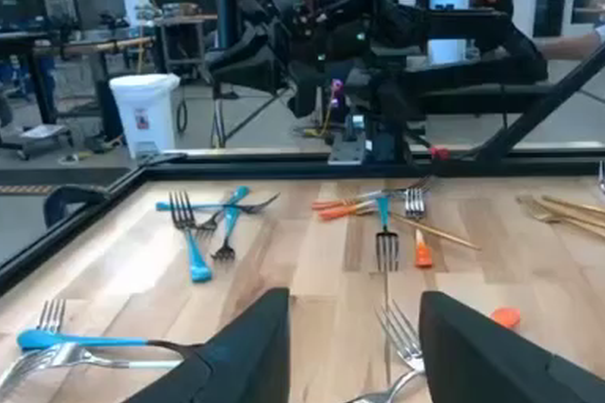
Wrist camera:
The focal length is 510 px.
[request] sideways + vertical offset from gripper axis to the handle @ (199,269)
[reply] 11.9 centimeters to the left; 15.8 centimeters down
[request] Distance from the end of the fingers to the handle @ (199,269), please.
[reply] 40.5 centimeters
